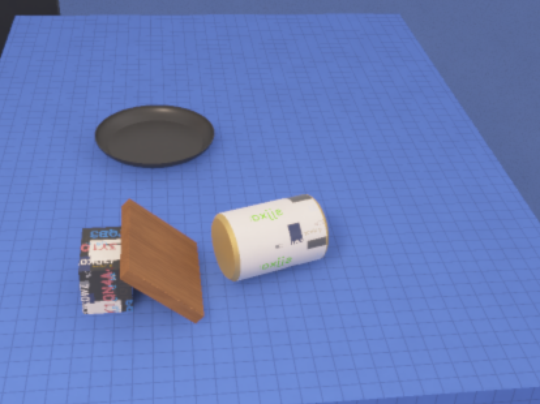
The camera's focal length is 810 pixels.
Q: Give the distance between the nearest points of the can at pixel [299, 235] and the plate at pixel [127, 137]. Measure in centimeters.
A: 17.5
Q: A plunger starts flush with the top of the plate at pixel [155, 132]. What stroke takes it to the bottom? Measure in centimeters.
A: 1.7
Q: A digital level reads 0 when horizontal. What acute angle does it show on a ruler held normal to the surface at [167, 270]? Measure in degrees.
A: 48
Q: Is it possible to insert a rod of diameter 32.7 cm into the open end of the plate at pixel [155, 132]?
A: No
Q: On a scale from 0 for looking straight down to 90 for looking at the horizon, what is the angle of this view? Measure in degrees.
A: 56
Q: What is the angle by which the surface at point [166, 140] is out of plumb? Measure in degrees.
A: 90
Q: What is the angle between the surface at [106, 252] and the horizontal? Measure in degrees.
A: 0
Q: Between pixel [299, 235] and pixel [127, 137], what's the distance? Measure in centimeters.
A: 36.4
